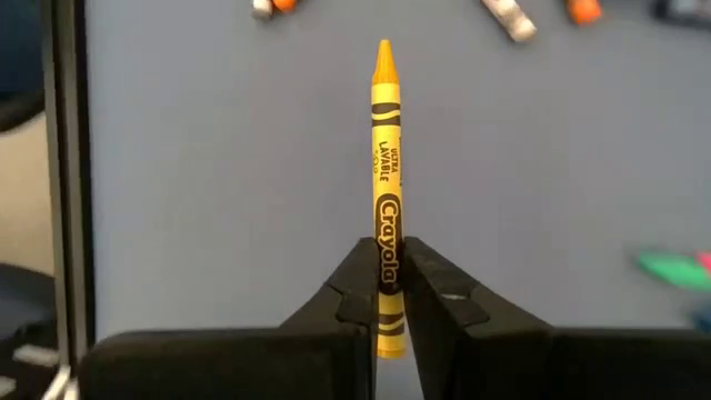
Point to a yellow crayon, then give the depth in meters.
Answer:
(382,145), 0.100 meters

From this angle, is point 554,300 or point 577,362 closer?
point 577,362

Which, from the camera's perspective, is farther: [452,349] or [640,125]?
[640,125]

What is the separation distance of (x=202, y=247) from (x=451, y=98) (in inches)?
5.57

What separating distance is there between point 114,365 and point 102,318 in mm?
213

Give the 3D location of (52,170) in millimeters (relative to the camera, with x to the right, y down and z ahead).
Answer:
(-159, -15, 190)

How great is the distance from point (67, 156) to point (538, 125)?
0.231 metres

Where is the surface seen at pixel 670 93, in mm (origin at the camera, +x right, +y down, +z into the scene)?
(124, -41, 140)

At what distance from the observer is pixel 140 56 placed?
0.176 m

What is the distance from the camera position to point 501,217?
15.8 cm

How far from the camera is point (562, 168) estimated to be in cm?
15.1

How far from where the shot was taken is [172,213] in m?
0.187

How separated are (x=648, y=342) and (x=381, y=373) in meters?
0.164

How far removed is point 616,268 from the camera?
0.503 feet

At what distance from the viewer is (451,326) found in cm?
6.3

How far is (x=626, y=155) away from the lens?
0.479ft

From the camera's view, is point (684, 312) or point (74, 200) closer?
point (684, 312)

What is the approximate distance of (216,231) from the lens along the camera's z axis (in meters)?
0.184
